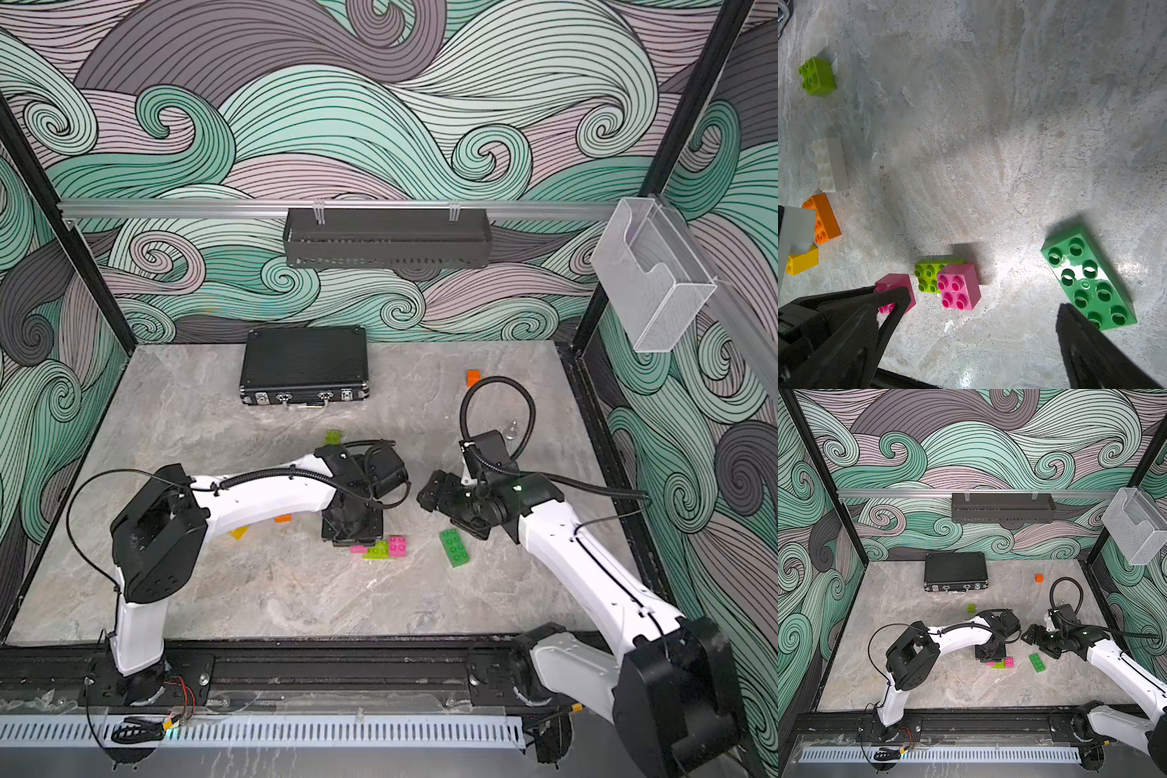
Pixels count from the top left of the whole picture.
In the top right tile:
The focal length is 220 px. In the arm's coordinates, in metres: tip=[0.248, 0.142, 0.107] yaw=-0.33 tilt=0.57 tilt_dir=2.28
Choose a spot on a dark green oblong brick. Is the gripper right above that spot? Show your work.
Dark green oblong brick: pixel (1088, 280)
Spot straight below the gripper: (1025, 233)
Gap right in the picture: about 0.048 m
Gap up in the picture: about -0.016 m
Picture right, in the arm's axes = (cos(yaw), sin(yaw)) = (cos(-0.33), sin(-0.33)) = (0.946, -0.324)
Picture up, in the arm's axes = (-sin(yaw), cos(yaw)) = (0.324, 0.946)
Move = gap right * picture right + gap up * picture up = 0.048 * (0.946, -0.324) + (-0.016) * (0.324, 0.946) = (0.040, -0.031) m
Goal = tip + move = (0.248, 0.142) + (0.040, -0.031) = (0.288, 0.111) m
Length of the move = sqrt(0.040^2 + (-0.031)^2) = 0.051 m
Lined up (within 0.02 m)? 0.051 >= 0.02, so no
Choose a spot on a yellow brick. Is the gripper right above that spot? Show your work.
Yellow brick: pixel (801, 261)
Spot straight below the gripper: (1025, 233)
Gap right in the picture: about -0.339 m
Gap up in the picture: about -0.098 m
Picture right, in the arm's axes = (cos(yaw), sin(yaw)) = (cos(-0.33), sin(-0.33)) = (0.946, -0.324)
Picture up, in the arm's axes = (-sin(yaw), cos(yaw)) = (0.324, 0.946)
Move = gap right * picture right + gap up * picture up = -0.339 * (0.946, -0.324) + (-0.098) * (0.324, 0.946) = (-0.352, 0.017) m
Goal = tip + move = (0.248, 0.142) + (-0.352, 0.017) = (-0.104, 0.159) m
Length of the move = sqrt((-0.352)^2 + 0.017^2) = 0.352 m
Lined up (within 0.02 m)? 0.352 >= 0.02, so no
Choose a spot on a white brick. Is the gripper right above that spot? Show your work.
White brick: pixel (829, 165)
Spot straight below the gripper: (1025, 233)
Gap right in the picture: about -0.240 m
Gap up in the picture: about 0.047 m
Picture right, in the arm's axes = (cos(yaw), sin(yaw)) = (cos(-0.33), sin(-0.33)) = (0.946, -0.324)
Picture up, in the arm's axes = (-sin(yaw), cos(yaw)) = (0.324, 0.946)
Move = gap right * picture right + gap up * picture up = -0.240 * (0.946, -0.324) + 0.047 * (0.324, 0.946) = (-0.212, 0.122) m
Goal = tip + move = (0.248, 0.142) + (-0.212, 0.122) = (0.036, 0.264) m
Length of the move = sqrt((-0.212)^2 + 0.122^2) = 0.245 m
Lined up (within 0.02 m)? 0.245 >= 0.02, so no
